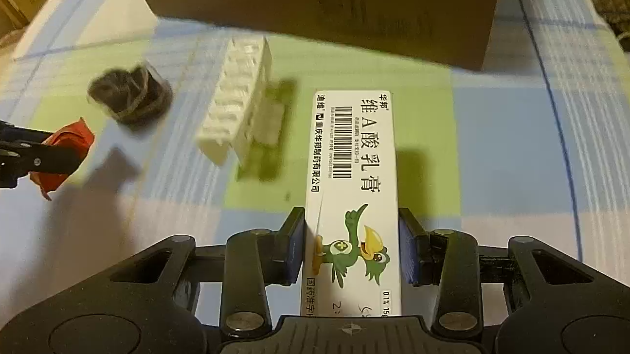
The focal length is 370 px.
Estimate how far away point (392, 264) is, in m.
0.120
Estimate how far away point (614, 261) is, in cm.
16.9
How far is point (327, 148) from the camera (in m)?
0.148
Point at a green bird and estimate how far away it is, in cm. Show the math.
Pixel: (342, 255)
Endpoints: (312, 269), (382, 239)
Apparent size = √((382 - 312)² + (269 - 239)²) = 76 px
Real size ≈ 2.7 cm
Distance = focal length · real size / apparent size = 370 · 2.7 / 76 = 13.1 cm
